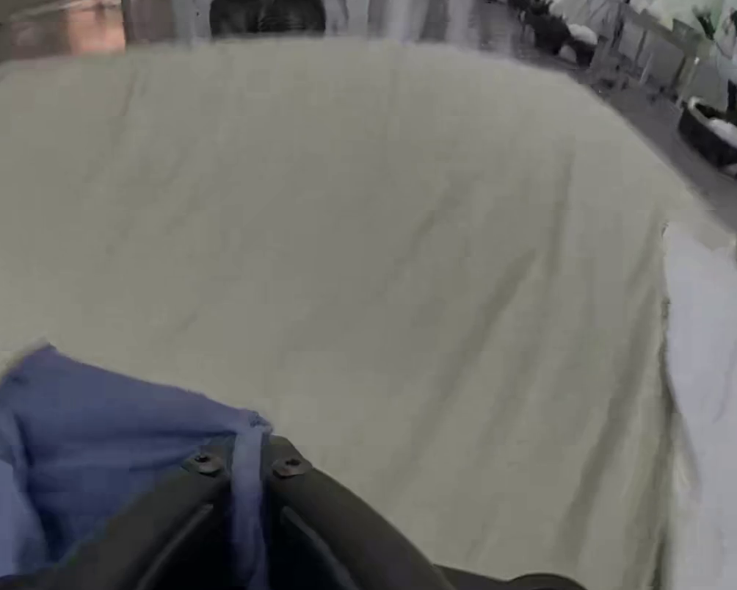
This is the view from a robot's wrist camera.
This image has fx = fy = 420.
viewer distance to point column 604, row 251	37.8 cm
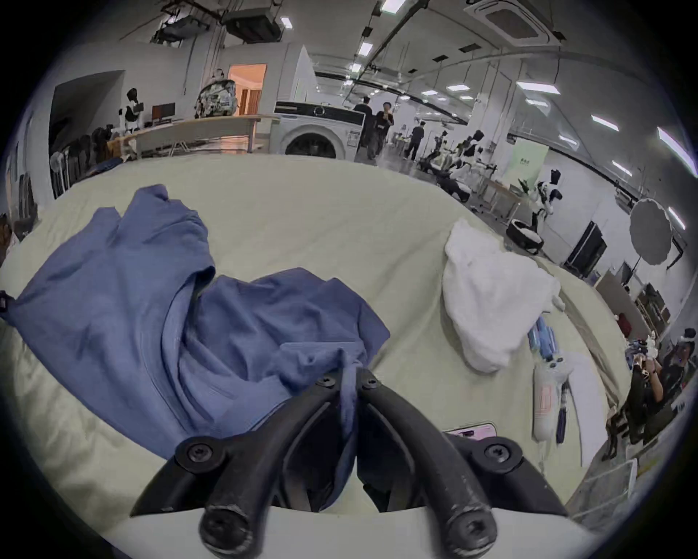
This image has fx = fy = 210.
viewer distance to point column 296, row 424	6.6 cm
